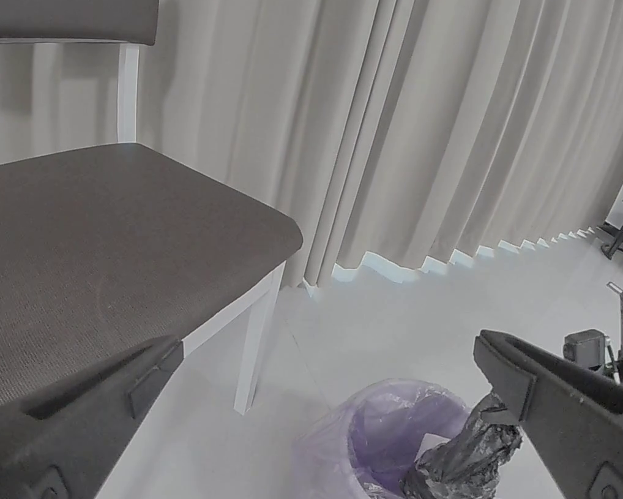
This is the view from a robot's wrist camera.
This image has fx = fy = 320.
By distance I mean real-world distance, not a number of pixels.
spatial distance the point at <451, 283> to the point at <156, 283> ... 1.152 m
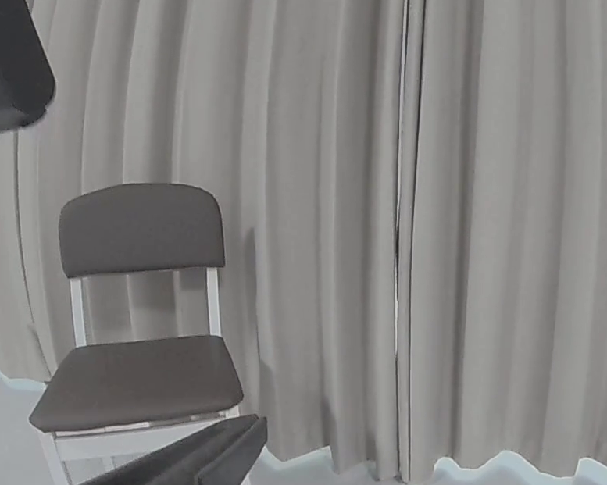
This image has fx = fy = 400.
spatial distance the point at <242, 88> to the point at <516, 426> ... 1.198 m
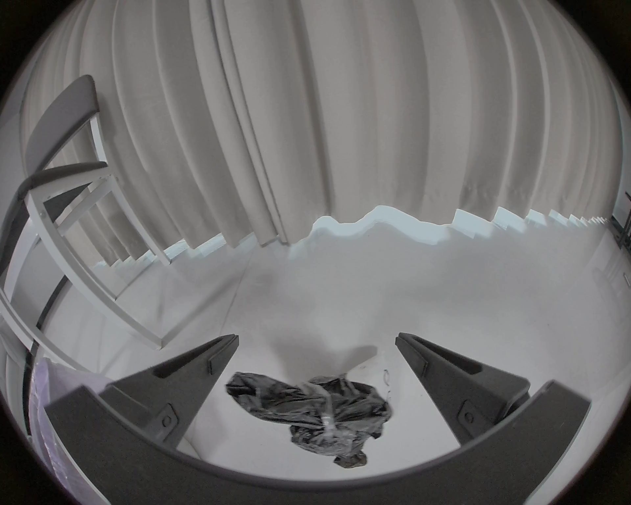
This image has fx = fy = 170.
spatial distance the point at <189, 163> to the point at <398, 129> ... 0.509 m
